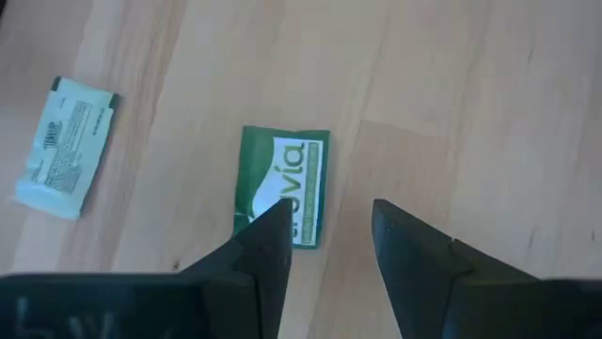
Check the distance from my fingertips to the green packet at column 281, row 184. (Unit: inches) 1.3 inches
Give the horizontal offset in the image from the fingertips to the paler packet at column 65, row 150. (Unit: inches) left 4.8 inches
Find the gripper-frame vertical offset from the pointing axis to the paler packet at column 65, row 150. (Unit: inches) up 0.5 inches
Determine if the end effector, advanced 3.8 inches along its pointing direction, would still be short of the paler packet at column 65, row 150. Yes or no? no
